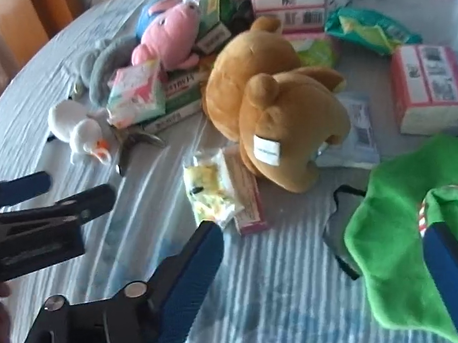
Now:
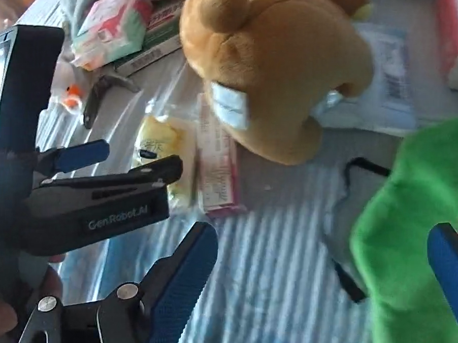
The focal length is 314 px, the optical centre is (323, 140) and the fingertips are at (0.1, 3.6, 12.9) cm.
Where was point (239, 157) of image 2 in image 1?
[259, 190]
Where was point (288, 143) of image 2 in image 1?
[299, 177]
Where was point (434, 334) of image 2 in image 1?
[412, 293]
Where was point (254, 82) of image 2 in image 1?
[282, 136]
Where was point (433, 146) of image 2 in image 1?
[393, 172]
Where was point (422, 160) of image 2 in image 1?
[387, 182]
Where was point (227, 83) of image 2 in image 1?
[265, 137]
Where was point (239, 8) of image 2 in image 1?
[273, 91]
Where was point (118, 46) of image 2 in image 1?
[148, 109]
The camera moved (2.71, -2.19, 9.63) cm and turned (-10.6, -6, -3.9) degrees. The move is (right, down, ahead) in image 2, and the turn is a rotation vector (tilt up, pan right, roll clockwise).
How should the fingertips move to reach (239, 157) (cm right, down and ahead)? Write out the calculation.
Same point in image 1: (259, 190)
Lens distortion: small
Corrected for the turn = (259, 190) rotated by (10.6, 6, 3.9) degrees = (292, 128)
Parallax in x = 292 − 239 = 53 px
Pixels from centre = 292 − 323 = -31 px
Depth = (focal length × move right − pixels from centre × move ahead) ÷ parallax = (314 × 2.71 − (-31) × 9.63) ÷ 53 = (850.94 − (-298.53)) ÷ 53 = 1149.47 ÷ 53 = 21.7 cm
Right of the camera ≈ -6.0 cm
Down from the camera ≈ 1.2 cm
Offset = (right, down, depth) − fingertips = (-6.0, 1.2, 21.7) − (0.1, 3.6, 12.9) = (-6.1, -2.4, 8.8) cm
If I closed now, would that point be between the fingertips? no
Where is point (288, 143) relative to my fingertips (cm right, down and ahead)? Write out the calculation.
Same point in image 1: (299, 177)
Lens distortion: small
Corrected for the turn = (299, 177) rotated by (10.6, 6, 3.9) degrees = (332, 118)
Parallax in x = 332 − 288 = 44 px
Pixels from centre = 332 − 323 = 9 px
Depth = (focal length × move right − pixels from centre × move ahead) ÷ parallax = (314 × 2.71 − 9 × 9.63) ÷ 44 = (850.94 − 86.67) ÷ 44 = 764.27 ÷ 44 = 17.4 cm
Right of the camera = (x − centre x) × depth ÷ focal length = (288 − 323) × 17.4 ÷ 314 = -1.9 cm
Down from the camera = (y − centre y) × depth ÷ focal length = (143 − 140) × 17.4 ÷ 314 = 0.2 cm
Offset = (right, down, depth) − fingertips = (-1.9, 0.2, 17.4) − (0.1, 3.6, 12.9) = (-2.0, -3.4, 4.5) cm
If I closed now, would that point be between the fingertips? no
